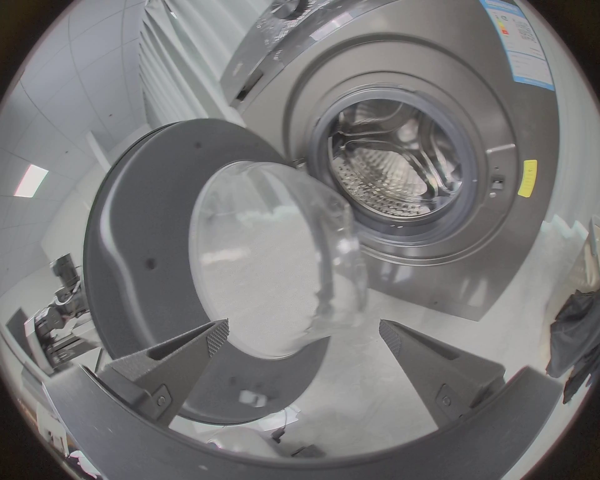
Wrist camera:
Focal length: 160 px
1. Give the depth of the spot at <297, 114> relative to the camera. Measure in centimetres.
26.5 centimetres.
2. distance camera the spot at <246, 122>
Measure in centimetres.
35.2 centimetres.
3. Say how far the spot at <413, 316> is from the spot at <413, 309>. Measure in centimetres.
2.6 centimetres.
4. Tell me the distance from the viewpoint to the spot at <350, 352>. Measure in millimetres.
476 millimetres.
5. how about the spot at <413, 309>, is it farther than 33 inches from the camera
No.
